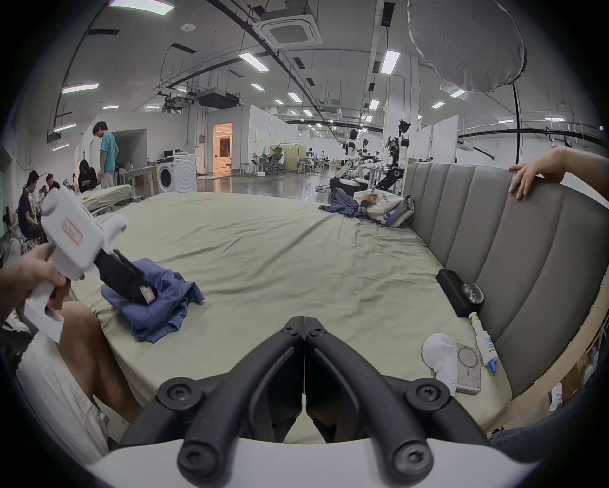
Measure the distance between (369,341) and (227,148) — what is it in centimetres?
837.8

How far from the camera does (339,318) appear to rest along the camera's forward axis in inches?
12.25

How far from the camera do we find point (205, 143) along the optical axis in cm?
645.5

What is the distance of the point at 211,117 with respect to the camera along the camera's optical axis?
6.036m

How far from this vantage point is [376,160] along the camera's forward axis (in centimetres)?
399.1

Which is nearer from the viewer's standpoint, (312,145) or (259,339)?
(259,339)

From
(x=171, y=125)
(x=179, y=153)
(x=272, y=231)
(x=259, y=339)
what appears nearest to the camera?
(x=259, y=339)

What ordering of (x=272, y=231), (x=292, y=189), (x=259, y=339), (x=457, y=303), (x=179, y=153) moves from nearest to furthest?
(x=259, y=339) < (x=457, y=303) < (x=272, y=231) < (x=179, y=153) < (x=292, y=189)

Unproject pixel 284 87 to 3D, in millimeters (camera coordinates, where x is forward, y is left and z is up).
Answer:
(5505, 802, 6343)

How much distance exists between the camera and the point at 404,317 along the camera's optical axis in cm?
31.1

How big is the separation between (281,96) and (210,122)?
10.919 feet

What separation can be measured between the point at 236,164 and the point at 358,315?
785.2cm

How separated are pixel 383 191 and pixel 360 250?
58.8 centimetres

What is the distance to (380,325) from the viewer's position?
11.63 inches

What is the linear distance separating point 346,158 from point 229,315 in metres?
4.183

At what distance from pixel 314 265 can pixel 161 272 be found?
35.7 centimetres

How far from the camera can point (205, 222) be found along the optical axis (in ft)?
2.206

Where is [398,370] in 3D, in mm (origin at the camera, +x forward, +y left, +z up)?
(209, -145, -194)

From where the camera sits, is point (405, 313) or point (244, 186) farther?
point (244, 186)

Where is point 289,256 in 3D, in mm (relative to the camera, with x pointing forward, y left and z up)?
(498, 42, -33)

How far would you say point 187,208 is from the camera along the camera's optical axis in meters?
0.843

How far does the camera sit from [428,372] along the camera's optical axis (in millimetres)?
196

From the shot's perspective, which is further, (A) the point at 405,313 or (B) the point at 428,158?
(B) the point at 428,158
